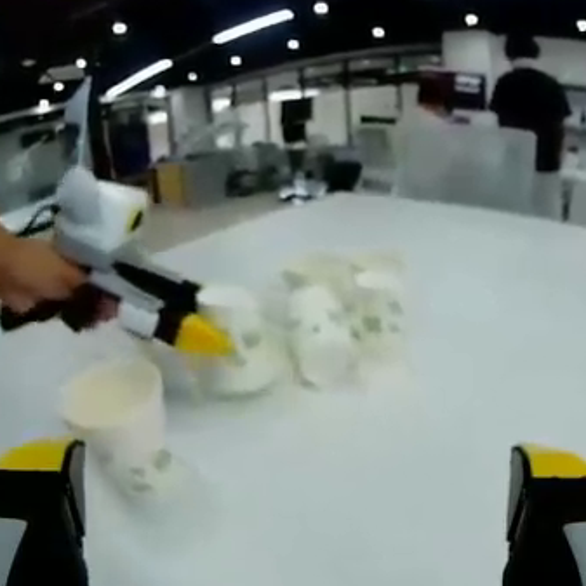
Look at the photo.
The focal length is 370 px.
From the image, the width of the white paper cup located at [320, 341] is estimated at 5.6 centimetres.
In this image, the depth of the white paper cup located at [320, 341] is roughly 32.4 centimetres.
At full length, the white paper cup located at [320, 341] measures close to 10.3 centimetres.
